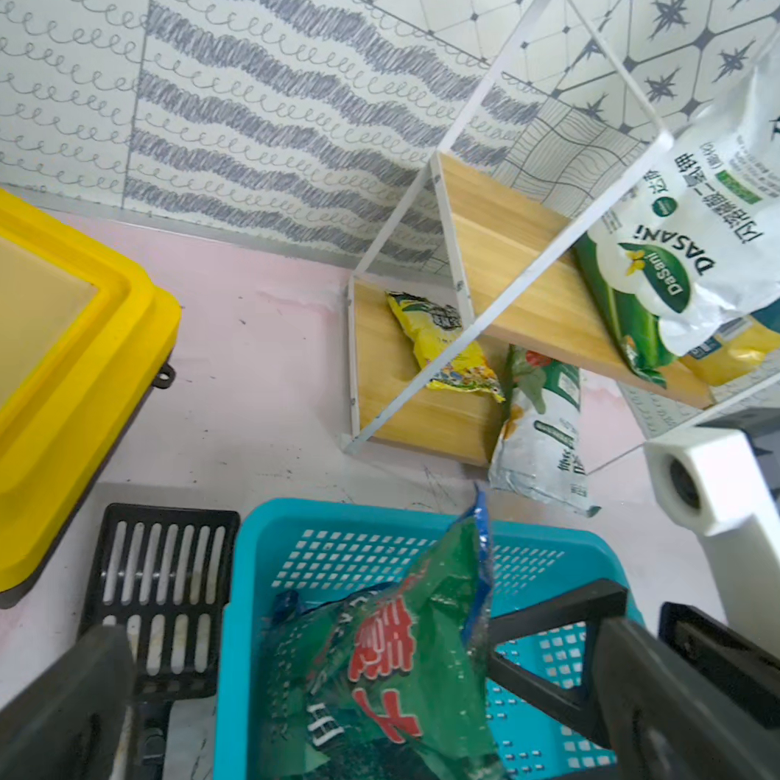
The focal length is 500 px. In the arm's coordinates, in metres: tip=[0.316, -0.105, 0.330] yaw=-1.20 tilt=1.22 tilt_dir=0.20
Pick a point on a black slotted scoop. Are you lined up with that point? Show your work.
Black slotted scoop: at (160, 574)
Going straight down, the gripper lands at: (159, 769)
Gap right in the image ~ -0.026 m
Gap up in the image ~ 0.107 m
Image right, in the arm's axes = (cos(yaw), sin(yaw)) = (cos(-1.20), sin(-1.20)) = (0.362, -0.932)
Image up, in the arm's axes = (-sin(yaw), cos(yaw)) = (0.932, 0.362)
Move = gap right * image right + gap up * image up = -0.026 * (0.362, -0.932) + 0.107 * (0.932, 0.362) = (0.090, 0.063) m
Target = tip + move = (0.316, -0.105) + (0.090, 0.063) = (0.406, -0.042) m
Length of the move = sqrt(0.090**2 + 0.063**2) = 0.110 m
Lined up (within 0.02 m)? 0.110 >= 0.02, so no
